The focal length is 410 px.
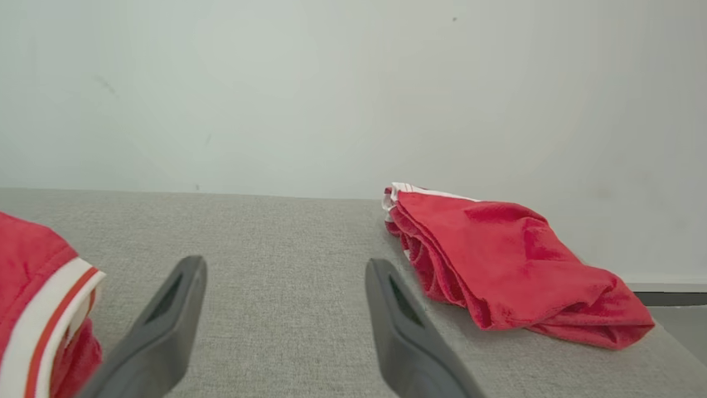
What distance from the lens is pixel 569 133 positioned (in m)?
0.745

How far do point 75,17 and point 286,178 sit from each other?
1.312 ft

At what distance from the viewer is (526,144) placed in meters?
0.740

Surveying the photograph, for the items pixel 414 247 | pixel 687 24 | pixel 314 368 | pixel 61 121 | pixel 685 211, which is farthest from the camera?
pixel 685 211

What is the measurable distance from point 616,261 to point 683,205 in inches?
6.14

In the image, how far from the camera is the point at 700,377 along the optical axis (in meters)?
0.289

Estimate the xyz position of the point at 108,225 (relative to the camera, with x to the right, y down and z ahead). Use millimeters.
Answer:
(-210, 23, 324)

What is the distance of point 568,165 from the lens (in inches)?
30.33

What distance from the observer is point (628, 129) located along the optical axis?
762 mm

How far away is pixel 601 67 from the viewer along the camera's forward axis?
2.312 feet

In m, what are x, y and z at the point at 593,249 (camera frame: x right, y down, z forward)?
(0.466, 0.100, 0.868)

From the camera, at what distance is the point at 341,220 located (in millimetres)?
404

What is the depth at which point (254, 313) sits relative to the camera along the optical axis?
0.254 meters

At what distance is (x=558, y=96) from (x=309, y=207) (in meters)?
0.500

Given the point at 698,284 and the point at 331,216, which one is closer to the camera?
the point at 331,216

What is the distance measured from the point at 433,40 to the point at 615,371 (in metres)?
0.504

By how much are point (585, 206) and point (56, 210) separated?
84.6 cm

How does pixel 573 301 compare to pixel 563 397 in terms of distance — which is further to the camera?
pixel 573 301

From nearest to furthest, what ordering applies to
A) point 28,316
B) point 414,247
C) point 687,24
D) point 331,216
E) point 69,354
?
point 28,316
point 69,354
point 414,247
point 331,216
point 687,24

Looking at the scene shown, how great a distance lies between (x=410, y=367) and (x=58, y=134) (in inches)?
28.65

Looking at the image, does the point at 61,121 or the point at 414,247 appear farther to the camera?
the point at 61,121

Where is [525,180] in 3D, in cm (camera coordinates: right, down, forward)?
(29.8, -3.1, 76.9)

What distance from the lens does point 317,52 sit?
620 millimetres
